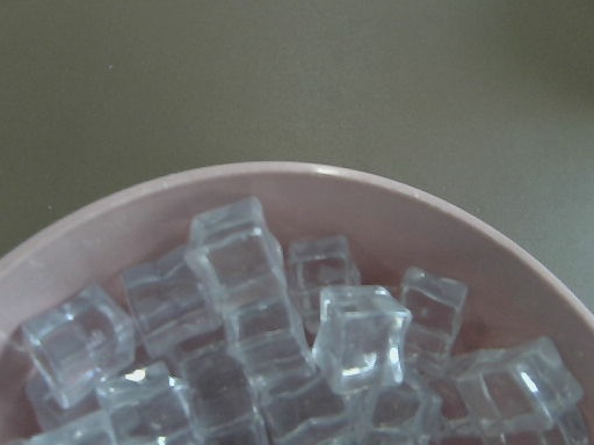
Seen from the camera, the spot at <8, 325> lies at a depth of 0.140 meters.
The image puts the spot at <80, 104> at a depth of 0.247 meters.
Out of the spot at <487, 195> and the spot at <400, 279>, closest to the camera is the spot at <400, 279>.
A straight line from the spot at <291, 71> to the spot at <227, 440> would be 0.187 meters long.
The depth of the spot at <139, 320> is 0.158 meters.
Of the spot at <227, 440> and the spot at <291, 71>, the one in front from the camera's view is the spot at <227, 440>.
